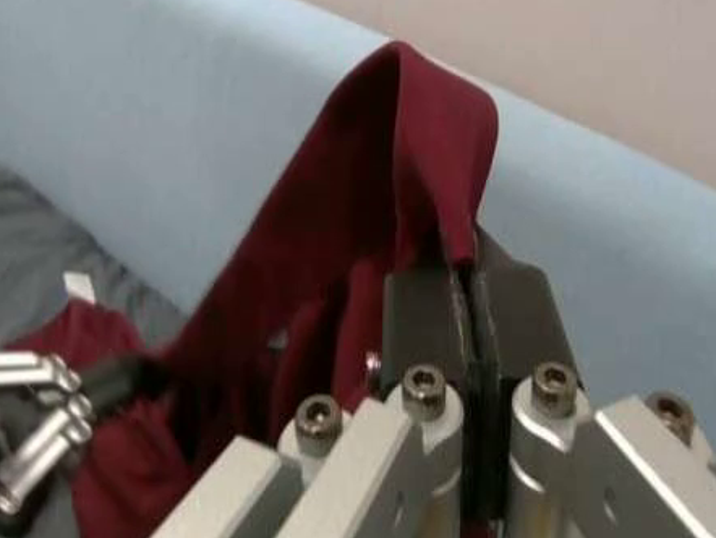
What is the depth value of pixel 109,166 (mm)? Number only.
904

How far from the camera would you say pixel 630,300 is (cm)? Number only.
48.2

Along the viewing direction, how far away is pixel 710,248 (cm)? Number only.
44.7

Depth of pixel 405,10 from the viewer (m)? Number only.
0.670

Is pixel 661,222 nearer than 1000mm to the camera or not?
yes

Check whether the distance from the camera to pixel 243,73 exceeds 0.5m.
yes

